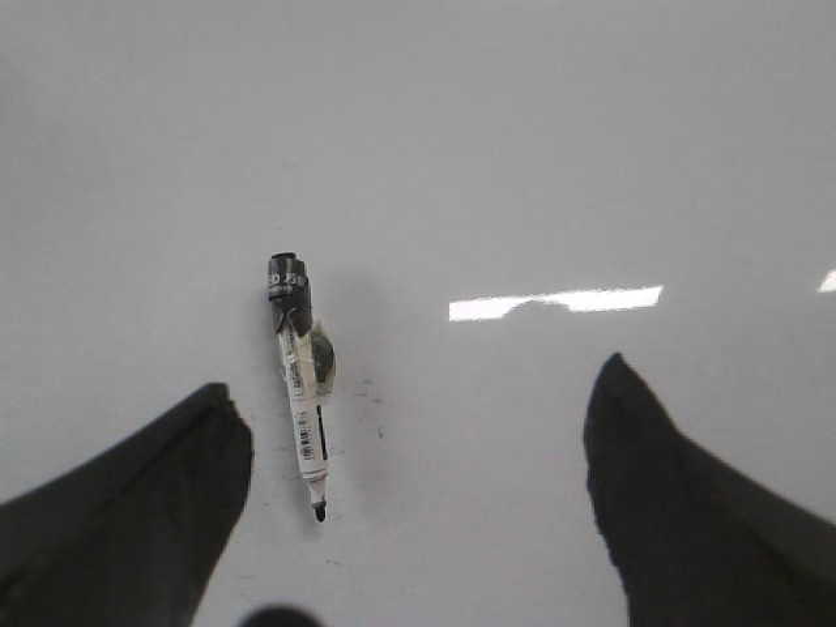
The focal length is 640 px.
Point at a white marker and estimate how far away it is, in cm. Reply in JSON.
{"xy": [302, 379], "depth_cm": 32.8}
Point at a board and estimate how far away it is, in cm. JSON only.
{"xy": [523, 157], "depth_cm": 36.6}
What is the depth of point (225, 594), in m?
0.34
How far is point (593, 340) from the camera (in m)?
0.36
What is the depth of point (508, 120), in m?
0.37
